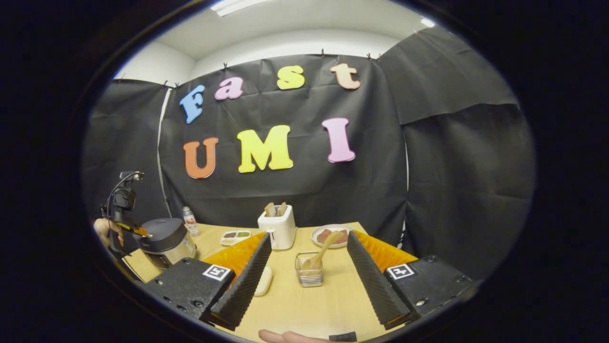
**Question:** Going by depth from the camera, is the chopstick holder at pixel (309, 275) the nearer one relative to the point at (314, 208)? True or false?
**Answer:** True.

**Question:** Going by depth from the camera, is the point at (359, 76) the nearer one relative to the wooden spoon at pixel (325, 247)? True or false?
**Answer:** False.

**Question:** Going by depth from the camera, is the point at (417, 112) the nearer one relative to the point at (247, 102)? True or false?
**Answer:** True.

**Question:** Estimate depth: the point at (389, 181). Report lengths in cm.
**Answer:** Depth: 85.2 cm.

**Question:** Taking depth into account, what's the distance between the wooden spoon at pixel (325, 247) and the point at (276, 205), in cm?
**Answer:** Estimated: 57.3 cm.

